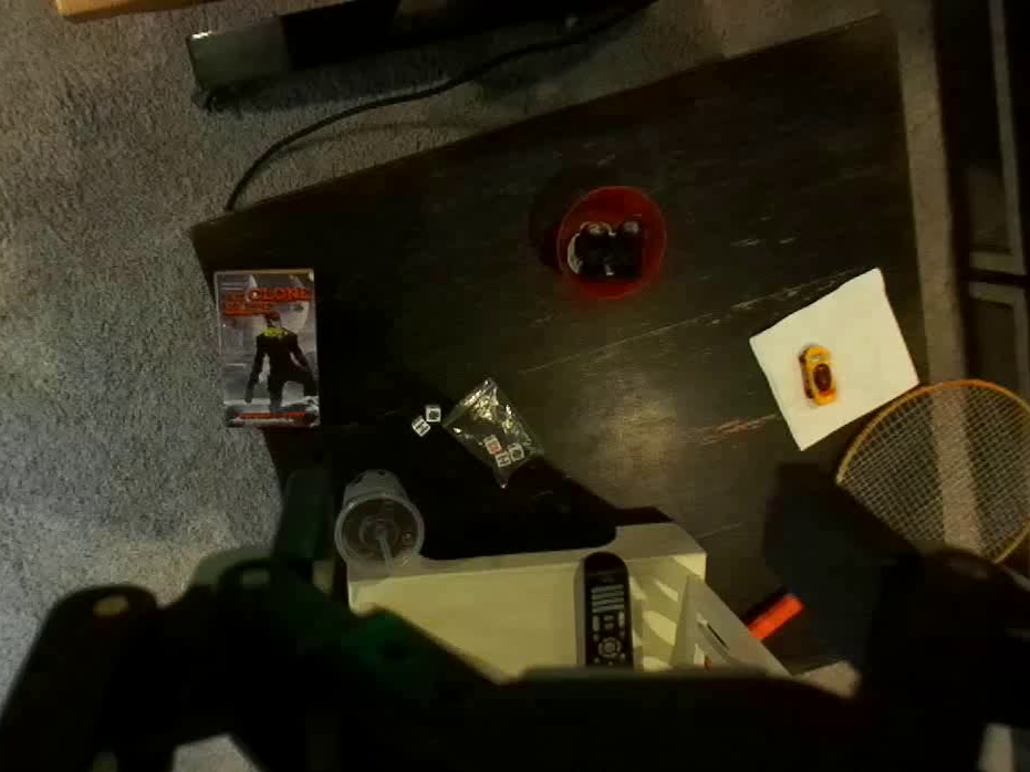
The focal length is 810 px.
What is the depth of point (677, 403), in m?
0.97
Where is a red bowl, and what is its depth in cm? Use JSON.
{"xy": [617, 202], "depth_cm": 86.3}
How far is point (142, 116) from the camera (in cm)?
118.9
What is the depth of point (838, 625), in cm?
13.5
